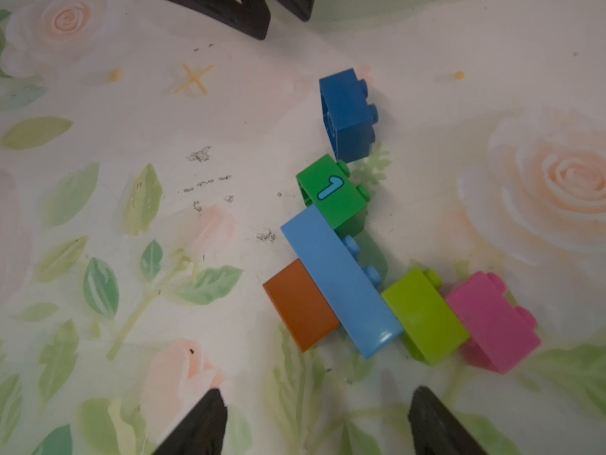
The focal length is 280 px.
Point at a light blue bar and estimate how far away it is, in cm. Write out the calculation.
Pixel: (357, 304)
Edges: (298, 215), (384, 345)
Size in pixels = sqrt((384 - 298)^2 + (345 - 215)^2) = 156 px
Actual size ≈ 6.2 cm
Depth = focal length * actual size / size in pixels = 280 * 6.2 / 156 = 11.1 cm
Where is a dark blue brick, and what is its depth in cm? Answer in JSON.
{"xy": [348, 113], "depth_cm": 14.2}
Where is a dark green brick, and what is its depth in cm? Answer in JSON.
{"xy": [332, 193], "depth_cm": 13.0}
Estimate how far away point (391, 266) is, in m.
0.148
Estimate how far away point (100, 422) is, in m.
0.143
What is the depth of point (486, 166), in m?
0.157
